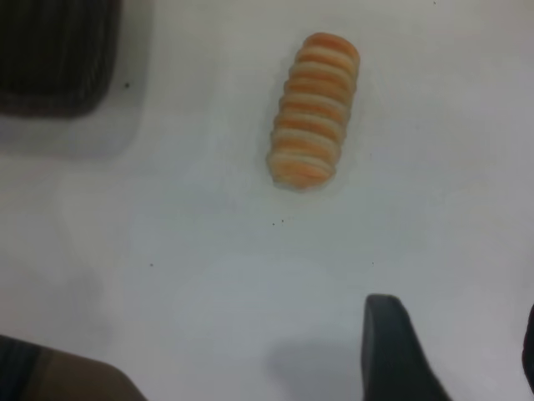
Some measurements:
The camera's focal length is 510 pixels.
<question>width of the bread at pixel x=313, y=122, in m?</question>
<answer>about 0.063 m</answer>
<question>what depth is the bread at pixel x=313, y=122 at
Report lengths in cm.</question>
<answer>about 42.9 cm</answer>
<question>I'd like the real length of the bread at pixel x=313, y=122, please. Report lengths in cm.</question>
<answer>about 14.2 cm</answer>
